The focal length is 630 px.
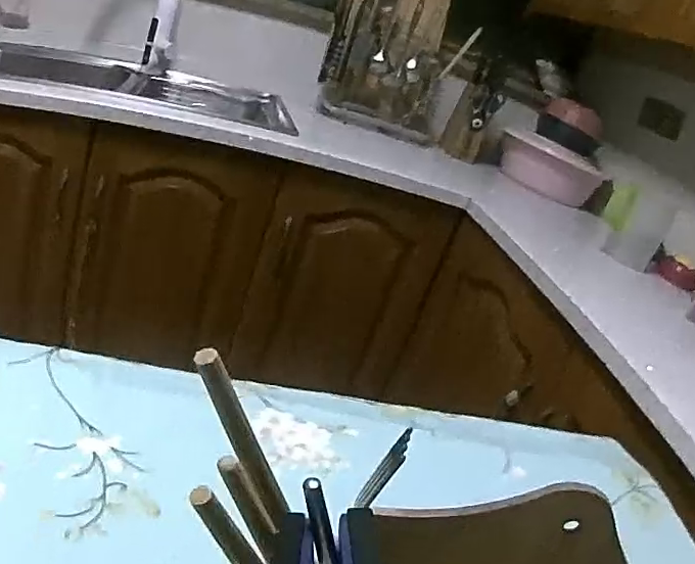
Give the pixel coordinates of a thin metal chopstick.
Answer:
(314, 506)

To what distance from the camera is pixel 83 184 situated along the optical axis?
1.08m

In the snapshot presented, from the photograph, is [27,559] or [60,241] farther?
[60,241]

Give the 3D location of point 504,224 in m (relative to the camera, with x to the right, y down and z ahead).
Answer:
(0.286, -0.110, 1.131)

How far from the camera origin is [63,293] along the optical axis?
1.17 meters

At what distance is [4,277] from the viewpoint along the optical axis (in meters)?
1.12

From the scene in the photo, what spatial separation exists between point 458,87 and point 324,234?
0.70 meters

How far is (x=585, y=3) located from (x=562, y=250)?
0.76 metres

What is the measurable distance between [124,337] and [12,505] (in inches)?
38.02

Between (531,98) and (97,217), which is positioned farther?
(531,98)

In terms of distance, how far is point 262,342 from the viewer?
4.297ft

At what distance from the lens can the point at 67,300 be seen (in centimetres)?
117.7

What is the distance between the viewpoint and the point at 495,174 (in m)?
1.60

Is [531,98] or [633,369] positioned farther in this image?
[531,98]

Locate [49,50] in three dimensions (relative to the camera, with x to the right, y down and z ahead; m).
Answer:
(-0.729, -0.604, 1.386)

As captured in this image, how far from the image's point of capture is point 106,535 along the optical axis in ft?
1.06

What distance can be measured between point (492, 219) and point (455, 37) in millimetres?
819

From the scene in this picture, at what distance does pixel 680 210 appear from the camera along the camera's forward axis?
4.504 feet
